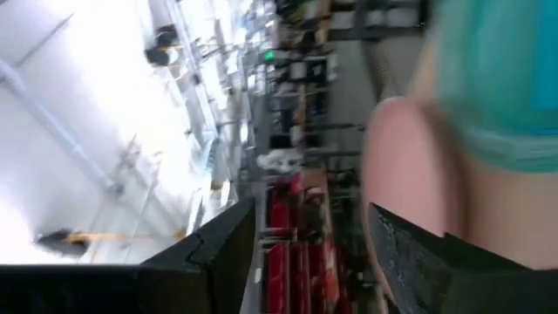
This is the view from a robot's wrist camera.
The surface at 208,140 and the teal plate at 497,78 are 4.46 m apart.
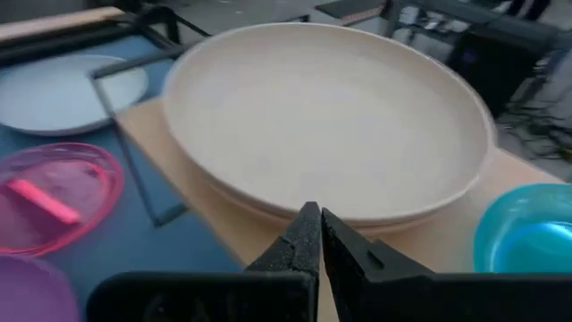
The shelf at 259,234 and the surface at 115,216 are 0.24 m apart.
